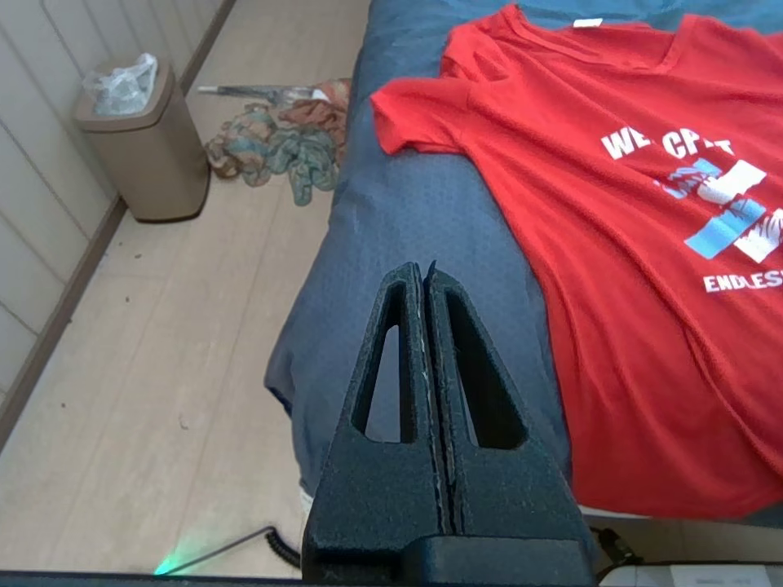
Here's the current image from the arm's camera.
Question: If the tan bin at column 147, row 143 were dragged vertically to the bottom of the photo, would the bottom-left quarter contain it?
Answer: yes

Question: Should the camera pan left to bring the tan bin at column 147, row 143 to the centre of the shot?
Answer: yes

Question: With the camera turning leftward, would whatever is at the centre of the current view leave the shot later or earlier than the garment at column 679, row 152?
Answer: later

